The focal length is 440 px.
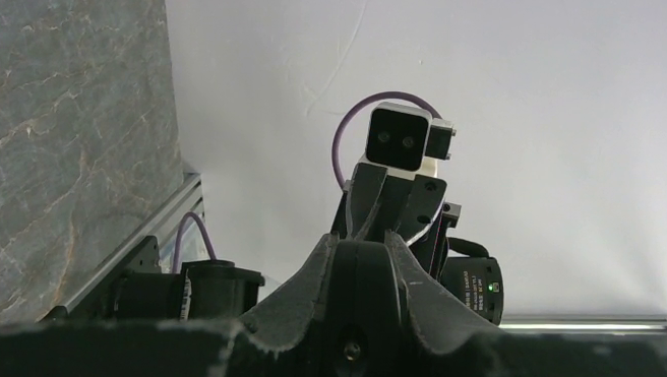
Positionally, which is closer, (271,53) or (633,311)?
(271,53)

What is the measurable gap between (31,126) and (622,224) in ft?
2.904

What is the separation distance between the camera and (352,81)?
0.700 m

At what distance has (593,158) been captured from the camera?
28.67 inches

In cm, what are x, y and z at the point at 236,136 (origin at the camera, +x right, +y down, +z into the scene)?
(-15.9, -8.6, 74.0)

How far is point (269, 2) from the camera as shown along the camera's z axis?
66.1 centimetres

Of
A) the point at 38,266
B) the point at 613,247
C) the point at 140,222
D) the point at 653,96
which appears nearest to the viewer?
the point at 38,266

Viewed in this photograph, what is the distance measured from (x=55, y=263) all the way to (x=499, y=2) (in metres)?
0.654

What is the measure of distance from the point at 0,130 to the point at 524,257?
0.785m

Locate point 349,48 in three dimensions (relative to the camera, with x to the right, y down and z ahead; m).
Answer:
(0.026, -0.219, 0.680)

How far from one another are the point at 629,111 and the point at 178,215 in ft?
2.463

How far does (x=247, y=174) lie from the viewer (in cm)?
76.4

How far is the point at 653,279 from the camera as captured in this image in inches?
31.96

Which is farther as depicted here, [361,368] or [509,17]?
[509,17]

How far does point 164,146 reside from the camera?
2.038 ft

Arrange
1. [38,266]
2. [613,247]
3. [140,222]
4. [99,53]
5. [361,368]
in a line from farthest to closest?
[613,247] > [140,222] > [99,53] > [38,266] > [361,368]

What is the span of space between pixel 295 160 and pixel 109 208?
1.080 ft

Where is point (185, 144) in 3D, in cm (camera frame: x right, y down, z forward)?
(-24.4, -7.3, 74.6)

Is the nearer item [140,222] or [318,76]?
[140,222]

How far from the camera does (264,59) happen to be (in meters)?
0.692

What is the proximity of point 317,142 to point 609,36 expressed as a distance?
497 millimetres

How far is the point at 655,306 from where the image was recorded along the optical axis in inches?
32.83

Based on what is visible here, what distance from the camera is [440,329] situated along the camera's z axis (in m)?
0.071
